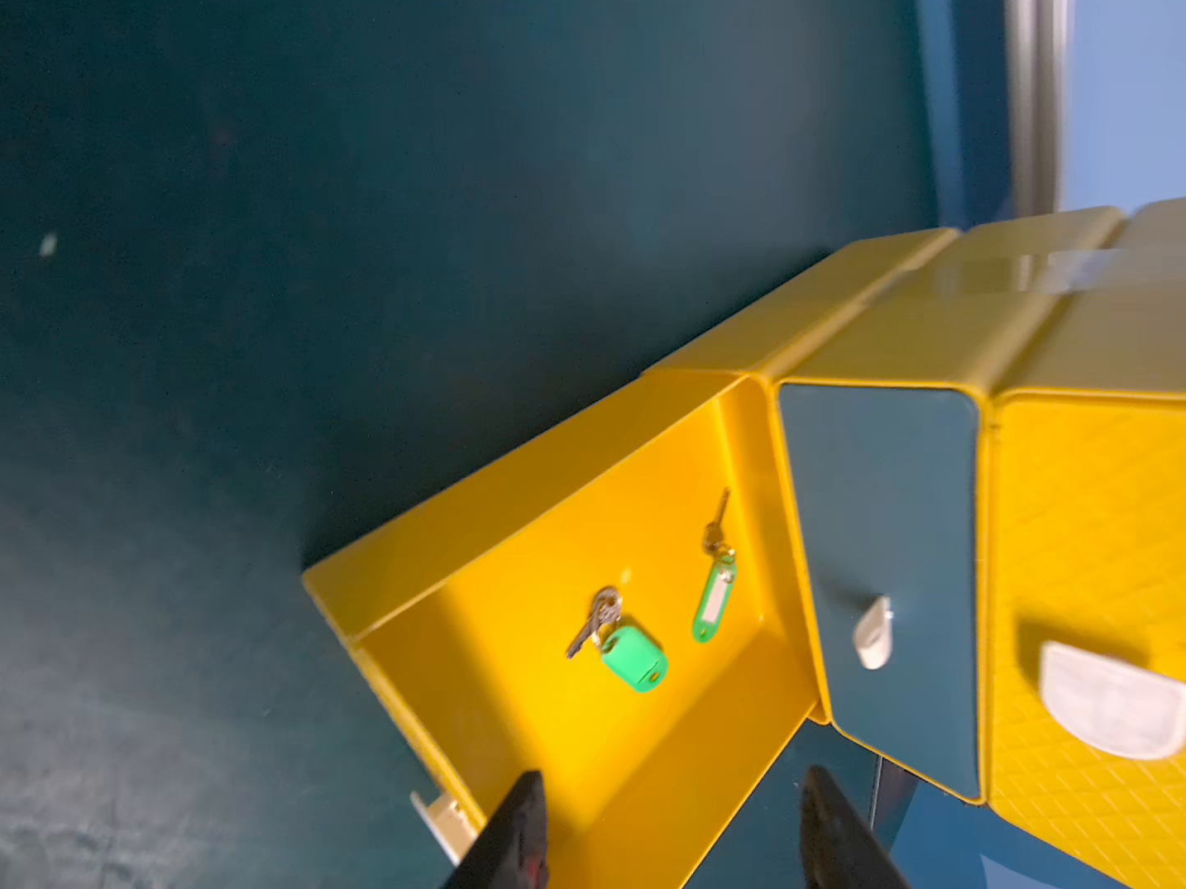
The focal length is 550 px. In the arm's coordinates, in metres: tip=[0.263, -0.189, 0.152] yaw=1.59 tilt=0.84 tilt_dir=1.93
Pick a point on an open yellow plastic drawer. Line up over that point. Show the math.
Open yellow plastic drawer: at (511, 525)
Spot straight below the gripper: (381, 543)
Offset right in the picture: about 0.016 m
Offset up in the picture: about 0.017 m
Picture right, in the arm's axes = (cos(yaw), sin(yaw)) = (cos(1.59), sin(1.59)) = (-0.019, 1.000)
Picture up, in the arm's axes = (-sin(yaw), cos(yaw)) = (-1.000, -0.019)
Move = offset right * picture right + offset up * picture up = 0.016 * (-0.019, 1.000) + 0.017 * (-1.000, -0.019) = (-0.017, 0.016) m
Target = tip + move = (0.263, -0.189) + (-0.017, 0.016) = (0.246, -0.173) m
Distance to move = sqrt((-0.017)^2 + 0.016^2) = 0.023 m
Lined up already (within 0.02 m)? 0.023 >= 0.02, so no
